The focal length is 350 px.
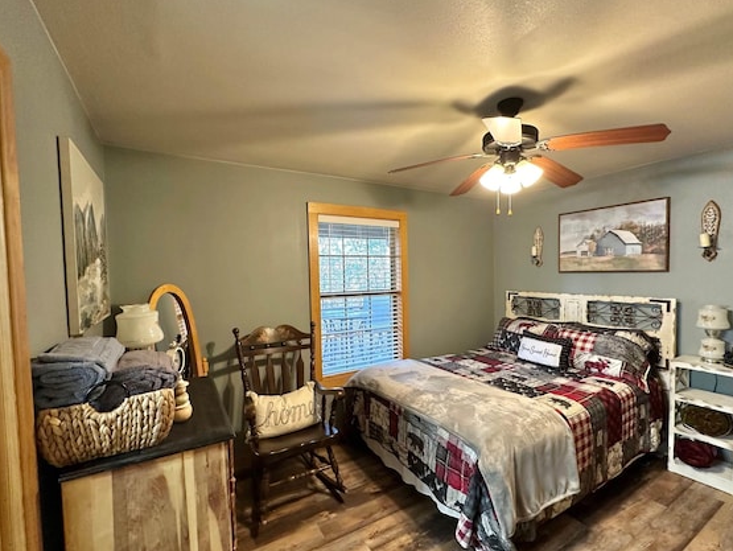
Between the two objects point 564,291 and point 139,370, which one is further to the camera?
point 564,291

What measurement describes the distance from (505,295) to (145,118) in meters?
3.60

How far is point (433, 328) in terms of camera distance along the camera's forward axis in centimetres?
359

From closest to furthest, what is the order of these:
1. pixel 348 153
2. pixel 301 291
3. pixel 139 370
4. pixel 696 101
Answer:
pixel 139 370 < pixel 696 101 < pixel 348 153 < pixel 301 291

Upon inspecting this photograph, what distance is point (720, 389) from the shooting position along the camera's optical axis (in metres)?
2.37

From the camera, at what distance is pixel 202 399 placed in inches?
54.3

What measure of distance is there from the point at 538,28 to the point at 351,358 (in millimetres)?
2677

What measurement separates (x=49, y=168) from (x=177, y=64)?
0.62 metres

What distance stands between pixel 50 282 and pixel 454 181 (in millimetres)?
2914

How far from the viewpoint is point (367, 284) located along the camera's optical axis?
3283mm

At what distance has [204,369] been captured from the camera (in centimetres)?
236

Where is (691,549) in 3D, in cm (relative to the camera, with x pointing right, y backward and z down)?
(169, -169, 142)

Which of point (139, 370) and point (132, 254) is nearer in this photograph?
point (139, 370)

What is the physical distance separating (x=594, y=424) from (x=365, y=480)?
5.03 ft

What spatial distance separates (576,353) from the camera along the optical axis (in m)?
2.75

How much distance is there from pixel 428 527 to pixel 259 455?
106 centimetres

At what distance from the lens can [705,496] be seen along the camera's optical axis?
6.88 ft

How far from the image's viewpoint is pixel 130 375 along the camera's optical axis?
101 cm

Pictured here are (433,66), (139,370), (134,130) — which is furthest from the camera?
(134,130)

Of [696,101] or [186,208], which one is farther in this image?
[186,208]

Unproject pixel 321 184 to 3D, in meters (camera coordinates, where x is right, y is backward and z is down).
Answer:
(-0.38, -2.98, -0.77)

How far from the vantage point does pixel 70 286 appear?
1.35 meters

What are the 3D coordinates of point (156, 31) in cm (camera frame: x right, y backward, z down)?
(-72, -124, -84)
